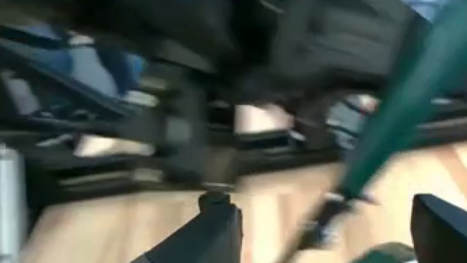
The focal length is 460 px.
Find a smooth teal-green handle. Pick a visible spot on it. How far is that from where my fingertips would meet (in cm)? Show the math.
Where the fingertips would meet: at (338, 217), depth ≈ 10.9 cm
Smooth teal-green handle: at (434, 66), depth ≈ 14.3 cm
Ahead = object depth - fingertip depth = 14.3 - 10.9 = 3.4 cm
Right of the fingertips ≈ 3.4 cm
Down from the fingertips ≈ -4.2 cm
Total distance = sqrt(ahead^2 + right^2 + down^2) = sqrt(3.4^2 + 3.4^2 + (-4.2)^2) = 6.4 cm
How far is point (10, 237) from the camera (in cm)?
51.6
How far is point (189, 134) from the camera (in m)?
0.17
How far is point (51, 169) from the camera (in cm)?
58.2
